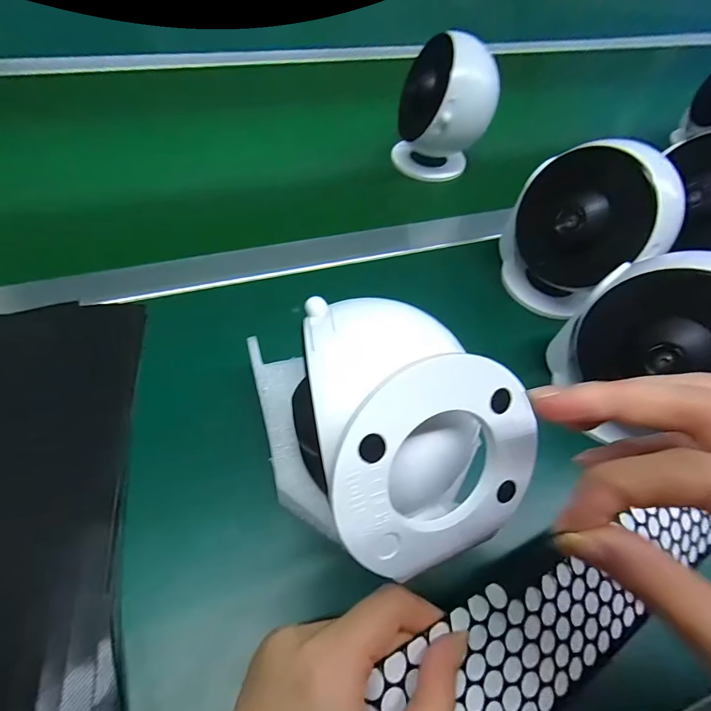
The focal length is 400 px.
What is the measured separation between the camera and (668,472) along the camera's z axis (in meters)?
0.103

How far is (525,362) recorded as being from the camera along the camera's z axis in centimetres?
37.9

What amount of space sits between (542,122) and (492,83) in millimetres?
1450

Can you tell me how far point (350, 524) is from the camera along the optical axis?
135mm

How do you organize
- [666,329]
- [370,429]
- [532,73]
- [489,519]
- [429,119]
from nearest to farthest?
1. [370,429]
2. [489,519]
3. [666,329]
4. [429,119]
5. [532,73]

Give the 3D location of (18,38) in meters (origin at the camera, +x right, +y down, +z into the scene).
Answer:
(-0.542, -0.510, 0.651)

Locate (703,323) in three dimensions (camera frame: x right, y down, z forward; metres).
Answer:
(0.187, -0.017, 0.218)

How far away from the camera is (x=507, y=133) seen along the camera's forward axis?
67.26 inches

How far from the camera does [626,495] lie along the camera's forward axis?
106 mm

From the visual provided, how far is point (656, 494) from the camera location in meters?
0.103

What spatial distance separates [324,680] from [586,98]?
1847 mm

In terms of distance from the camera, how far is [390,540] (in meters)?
0.144

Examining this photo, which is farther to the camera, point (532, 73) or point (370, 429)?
point (532, 73)

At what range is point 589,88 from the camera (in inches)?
55.68

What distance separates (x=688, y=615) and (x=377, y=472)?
0.284 ft

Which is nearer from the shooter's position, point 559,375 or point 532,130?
point 559,375

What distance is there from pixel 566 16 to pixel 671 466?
6.616 feet

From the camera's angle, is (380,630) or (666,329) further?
(666,329)

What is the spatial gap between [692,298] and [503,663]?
204 millimetres

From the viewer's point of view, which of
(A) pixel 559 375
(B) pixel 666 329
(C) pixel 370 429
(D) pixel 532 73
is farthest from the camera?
(D) pixel 532 73

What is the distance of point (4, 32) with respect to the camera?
637 millimetres

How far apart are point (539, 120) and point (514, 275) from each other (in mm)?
1582

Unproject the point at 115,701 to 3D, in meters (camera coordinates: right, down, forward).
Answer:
(-0.109, 0.158, 0.185)
